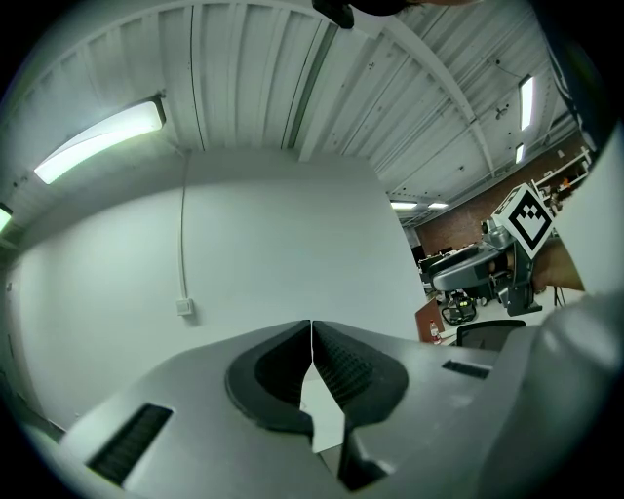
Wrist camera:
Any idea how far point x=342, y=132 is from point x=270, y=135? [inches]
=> about 29.8 inches
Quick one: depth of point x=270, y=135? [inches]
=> about 45.8 inches
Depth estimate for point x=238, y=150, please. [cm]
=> about 113.7 centimetres
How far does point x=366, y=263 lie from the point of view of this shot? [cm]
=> about 122.9 centimetres
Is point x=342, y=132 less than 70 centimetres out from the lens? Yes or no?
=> no
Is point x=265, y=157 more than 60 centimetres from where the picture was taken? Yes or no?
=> yes
